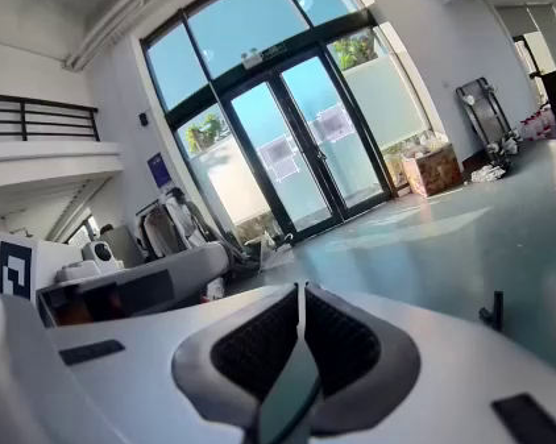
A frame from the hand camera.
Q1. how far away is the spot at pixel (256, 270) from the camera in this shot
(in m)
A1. roughly 2.74 meters

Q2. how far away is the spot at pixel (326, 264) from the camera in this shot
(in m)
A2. roughly 2.05 meters

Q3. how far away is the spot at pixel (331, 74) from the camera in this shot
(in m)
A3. roughly 2.19 meters

